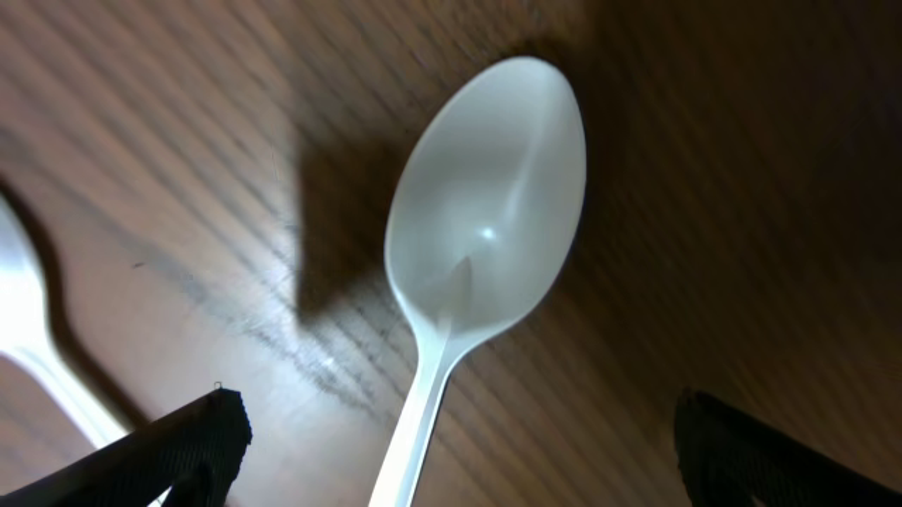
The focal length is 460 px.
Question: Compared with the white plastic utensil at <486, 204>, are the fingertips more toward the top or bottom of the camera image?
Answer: The fingertips are closer to the bottom edge than the white plastic utensil at <486, 204>.

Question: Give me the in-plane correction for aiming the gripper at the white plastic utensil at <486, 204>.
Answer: You point straight at the white plastic utensil at <486, 204> after moving 0.8cm right and 4.0cm up.

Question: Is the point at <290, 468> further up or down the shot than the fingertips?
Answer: In the shot, the point at <290, 468> appears further down.

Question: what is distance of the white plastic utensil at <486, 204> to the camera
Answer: The depth at the white plastic utensil at <486, 204> is 9.4cm.

